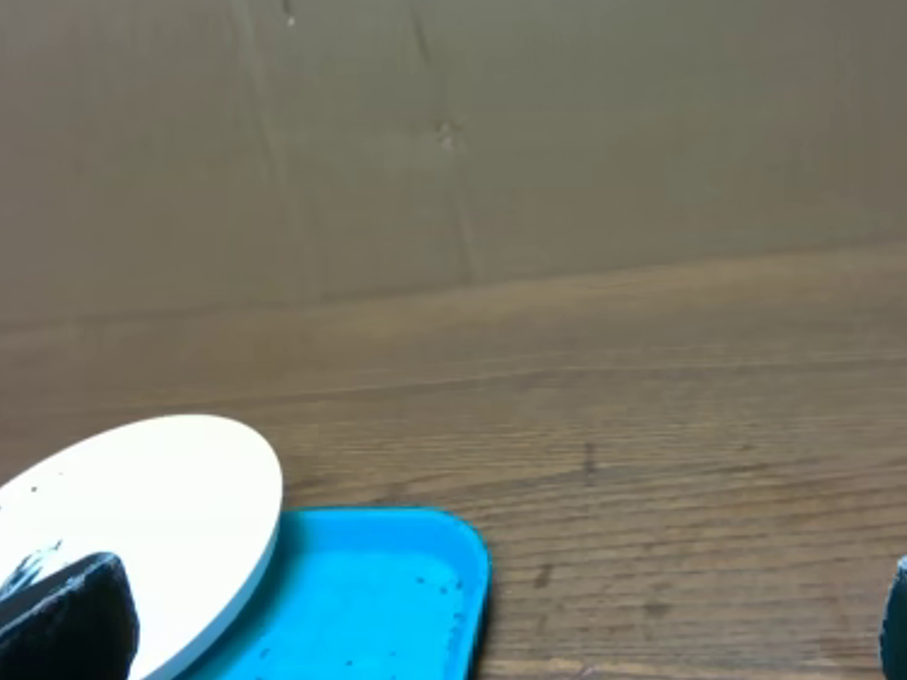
For a straight-on approach to the tray at pixel (343,654), shift the end effector 6.7 centimeters left and 19.1 centimeters down.
The approach-axis offset between the TCP and the tray at pixel (343,654) is 16.1 centimeters.
The lateral shift required before the jaws line up with the white plate at pixel (160,493) is 18.7 centimeters left.
